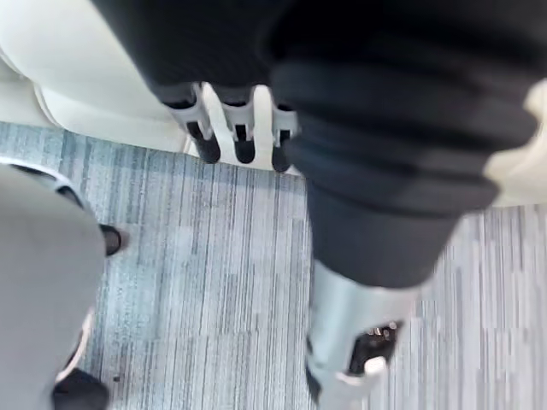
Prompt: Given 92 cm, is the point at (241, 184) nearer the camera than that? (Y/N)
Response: Y.

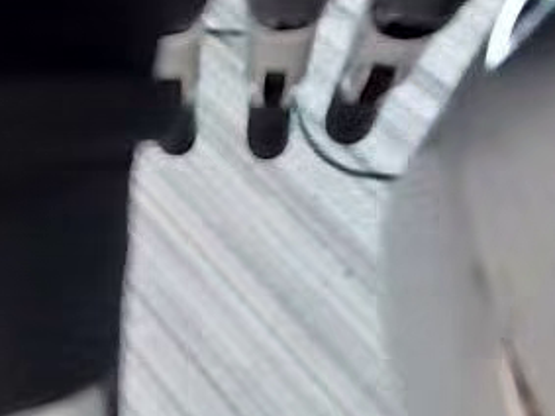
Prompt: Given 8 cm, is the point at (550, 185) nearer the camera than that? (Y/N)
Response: N.

